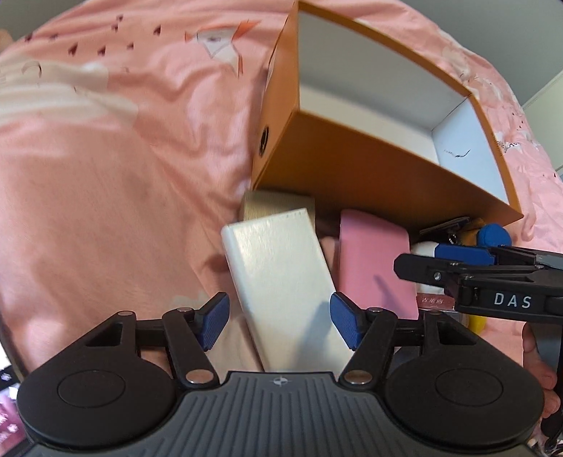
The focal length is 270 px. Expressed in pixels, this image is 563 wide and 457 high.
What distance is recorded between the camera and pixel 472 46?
1351 mm

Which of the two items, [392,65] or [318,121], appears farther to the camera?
[392,65]

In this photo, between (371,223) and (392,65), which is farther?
(392,65)

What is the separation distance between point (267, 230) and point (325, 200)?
0.267 feet

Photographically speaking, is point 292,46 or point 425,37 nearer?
point 292,46

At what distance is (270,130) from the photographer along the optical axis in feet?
0.642

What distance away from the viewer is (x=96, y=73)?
18.3 centimetres

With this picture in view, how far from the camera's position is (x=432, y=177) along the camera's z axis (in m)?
0.183

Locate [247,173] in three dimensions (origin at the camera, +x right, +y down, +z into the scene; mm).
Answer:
(-33, -53, 259)

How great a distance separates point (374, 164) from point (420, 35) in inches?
20.76

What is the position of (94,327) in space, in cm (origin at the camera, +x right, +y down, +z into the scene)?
(-6.8, 3.6, 7.6)

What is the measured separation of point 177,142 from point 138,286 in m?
0.165

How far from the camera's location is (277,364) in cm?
14.3

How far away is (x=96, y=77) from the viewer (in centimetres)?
18.4

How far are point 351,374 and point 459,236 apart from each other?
25.2 cm

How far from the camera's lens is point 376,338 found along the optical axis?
7.9 cm

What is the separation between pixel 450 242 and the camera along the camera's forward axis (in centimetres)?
24.1
